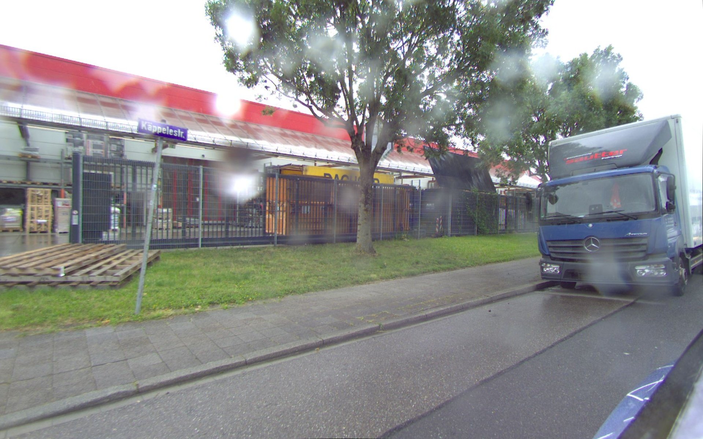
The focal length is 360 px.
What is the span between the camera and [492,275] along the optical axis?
9.25 meters

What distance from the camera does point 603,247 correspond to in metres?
7.15

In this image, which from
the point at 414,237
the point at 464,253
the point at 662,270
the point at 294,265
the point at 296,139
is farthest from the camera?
the point at 296,139

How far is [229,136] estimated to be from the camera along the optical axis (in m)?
25.9

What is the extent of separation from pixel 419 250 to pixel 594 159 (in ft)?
20.8

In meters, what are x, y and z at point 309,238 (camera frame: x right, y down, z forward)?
(-1.36, 0.83, 13.44)

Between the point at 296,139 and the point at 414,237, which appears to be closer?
the point at 414,237

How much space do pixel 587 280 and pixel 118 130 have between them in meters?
20.1

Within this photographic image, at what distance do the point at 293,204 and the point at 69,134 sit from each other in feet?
46.4

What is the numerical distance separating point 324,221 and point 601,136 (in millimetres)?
8985

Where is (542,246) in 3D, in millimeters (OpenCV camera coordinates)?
(4321, 650, 8018)

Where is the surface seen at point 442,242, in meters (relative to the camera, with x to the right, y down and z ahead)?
(4.03, 1.11, 15.24)

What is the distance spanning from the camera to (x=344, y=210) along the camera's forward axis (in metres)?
15.2

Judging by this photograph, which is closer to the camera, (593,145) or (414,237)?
(593,145)

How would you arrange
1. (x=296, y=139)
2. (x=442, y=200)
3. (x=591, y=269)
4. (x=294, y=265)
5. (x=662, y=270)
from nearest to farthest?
(x=662, y=270)
(x=591, y=269)
(x=294, y=265)
(x=442, y=200)
(x=296, y=139)

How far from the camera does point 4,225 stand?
1624 cm

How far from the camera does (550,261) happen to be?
7.90 meters

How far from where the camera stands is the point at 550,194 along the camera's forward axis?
29.6ft

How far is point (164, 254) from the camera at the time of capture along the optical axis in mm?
9410

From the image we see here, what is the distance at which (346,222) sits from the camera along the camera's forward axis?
50.2 ft

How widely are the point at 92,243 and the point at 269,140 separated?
20.5 meters

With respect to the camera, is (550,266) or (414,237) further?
(414,237)

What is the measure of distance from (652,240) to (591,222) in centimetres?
99
